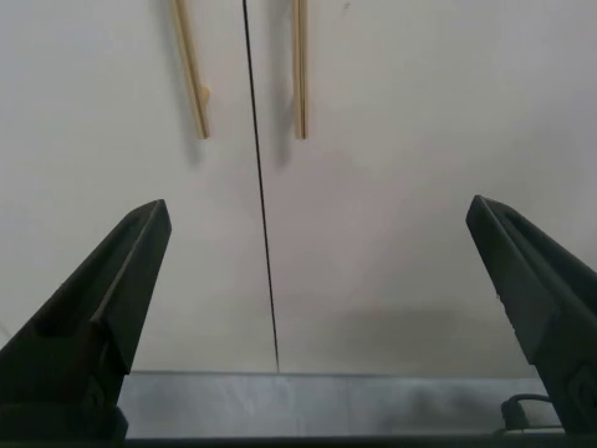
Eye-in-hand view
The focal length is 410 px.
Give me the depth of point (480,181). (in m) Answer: 0.372 m
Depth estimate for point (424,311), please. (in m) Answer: 0.515 m
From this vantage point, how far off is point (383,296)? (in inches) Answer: 19.4 in
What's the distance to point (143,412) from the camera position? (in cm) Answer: 69.7 cm
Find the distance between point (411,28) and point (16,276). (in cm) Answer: 48.0 cm
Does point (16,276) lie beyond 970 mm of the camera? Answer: no
